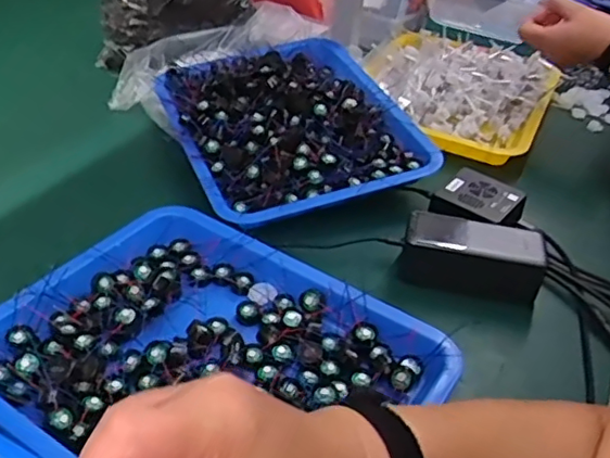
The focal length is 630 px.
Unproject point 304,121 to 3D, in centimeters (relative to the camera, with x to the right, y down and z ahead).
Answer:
(-0.1, -12.2, 71.0)

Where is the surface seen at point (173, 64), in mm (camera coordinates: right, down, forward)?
(-176, -219, 839)

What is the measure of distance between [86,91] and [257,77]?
0.262m

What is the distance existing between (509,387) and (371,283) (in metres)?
0.163

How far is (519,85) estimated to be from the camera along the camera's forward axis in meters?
0.916

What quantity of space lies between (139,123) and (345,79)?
0.278m

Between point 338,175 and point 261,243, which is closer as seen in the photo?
point 261,243

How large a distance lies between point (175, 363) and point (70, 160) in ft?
1.491

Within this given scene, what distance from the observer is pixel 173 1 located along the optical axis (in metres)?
0.901

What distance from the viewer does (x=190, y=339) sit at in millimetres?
507

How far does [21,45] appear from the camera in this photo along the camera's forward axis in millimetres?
950

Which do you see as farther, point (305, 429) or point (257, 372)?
point (257, 372)

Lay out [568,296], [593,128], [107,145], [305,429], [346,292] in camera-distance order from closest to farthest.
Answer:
[305,429] < [346,292] < [568,296] < [107,145] < [593,128]

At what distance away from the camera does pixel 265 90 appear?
2.478 feet

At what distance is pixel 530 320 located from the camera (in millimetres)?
595

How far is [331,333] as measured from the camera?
536 mm

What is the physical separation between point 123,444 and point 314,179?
0.484 m

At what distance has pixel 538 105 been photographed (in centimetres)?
90.1

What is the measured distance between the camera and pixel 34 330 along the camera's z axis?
50.5 centimetres

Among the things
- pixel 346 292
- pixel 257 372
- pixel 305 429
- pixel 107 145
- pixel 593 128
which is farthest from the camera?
pixel 593 128

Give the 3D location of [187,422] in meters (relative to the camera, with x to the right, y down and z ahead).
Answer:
(-0.044, 0.073, 0.238)

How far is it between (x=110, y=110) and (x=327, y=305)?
0.474m

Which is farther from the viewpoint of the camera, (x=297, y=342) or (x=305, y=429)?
(x=297, y=342)
